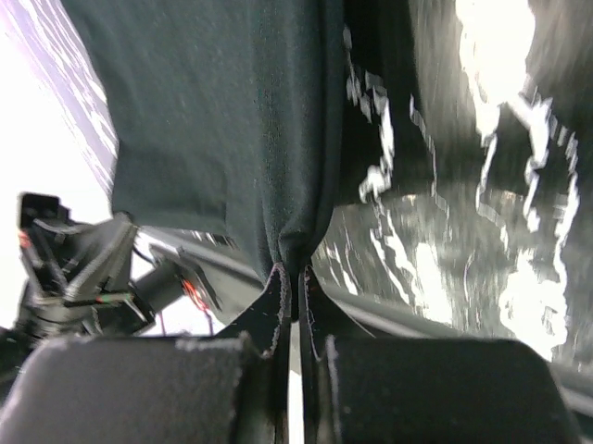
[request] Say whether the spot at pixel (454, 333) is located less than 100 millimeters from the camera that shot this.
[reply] No.
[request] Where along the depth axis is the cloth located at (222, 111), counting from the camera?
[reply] About 207 millimeters.
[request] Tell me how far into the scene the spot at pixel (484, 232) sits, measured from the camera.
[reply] About 138 millimeters.
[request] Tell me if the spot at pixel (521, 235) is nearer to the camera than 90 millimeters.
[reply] No.
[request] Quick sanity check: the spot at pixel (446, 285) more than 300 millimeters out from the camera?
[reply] No.
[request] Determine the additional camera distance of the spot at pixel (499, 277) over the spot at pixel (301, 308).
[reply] About 43 millimeters.
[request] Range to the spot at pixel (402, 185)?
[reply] About 155 millimeters.
